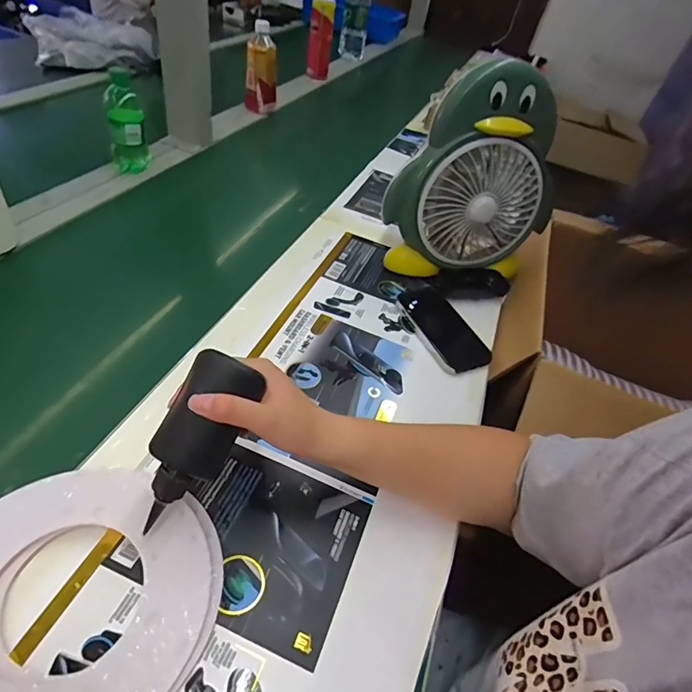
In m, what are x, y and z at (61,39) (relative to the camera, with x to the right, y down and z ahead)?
(-0.696, -0.749, 1.095)

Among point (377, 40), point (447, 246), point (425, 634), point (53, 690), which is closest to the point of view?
point (53, 690)

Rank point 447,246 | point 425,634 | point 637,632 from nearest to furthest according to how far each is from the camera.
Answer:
1. point 637,632
2. point 425,634
3. point 447,246

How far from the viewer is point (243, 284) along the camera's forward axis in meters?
1.25

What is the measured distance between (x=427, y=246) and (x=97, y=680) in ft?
2.00

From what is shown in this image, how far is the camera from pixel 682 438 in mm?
281

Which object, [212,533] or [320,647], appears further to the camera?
[212,533]

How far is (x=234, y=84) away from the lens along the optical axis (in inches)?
88.17

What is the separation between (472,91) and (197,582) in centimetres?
60.9

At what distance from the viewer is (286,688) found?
1.059ft

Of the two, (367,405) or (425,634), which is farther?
(367,405)

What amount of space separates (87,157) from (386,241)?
3.144 feet

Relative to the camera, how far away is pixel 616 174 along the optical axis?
6.946 ft

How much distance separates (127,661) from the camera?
0.30 metres

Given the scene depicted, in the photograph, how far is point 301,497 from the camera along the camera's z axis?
16.71 inches

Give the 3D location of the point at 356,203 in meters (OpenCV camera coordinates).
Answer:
(0.020, -0.273, 0.856)

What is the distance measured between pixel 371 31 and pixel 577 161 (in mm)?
1078

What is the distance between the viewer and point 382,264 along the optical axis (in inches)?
28.27

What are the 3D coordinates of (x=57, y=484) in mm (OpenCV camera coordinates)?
(-240, 116, 373)

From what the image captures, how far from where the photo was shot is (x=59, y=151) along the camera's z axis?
3.931 ft

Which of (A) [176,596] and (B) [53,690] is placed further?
(A) [176,596]

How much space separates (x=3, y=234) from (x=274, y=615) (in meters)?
0.57

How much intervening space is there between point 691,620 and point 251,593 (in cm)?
29.1
